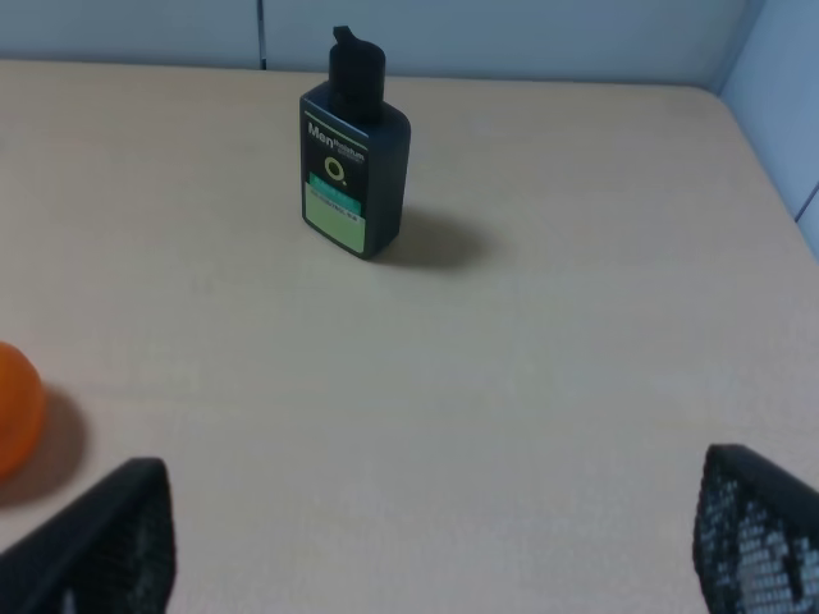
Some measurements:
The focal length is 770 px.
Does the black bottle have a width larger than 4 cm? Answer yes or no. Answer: Yes.
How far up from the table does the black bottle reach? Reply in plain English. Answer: I'd say 14.9 cm.
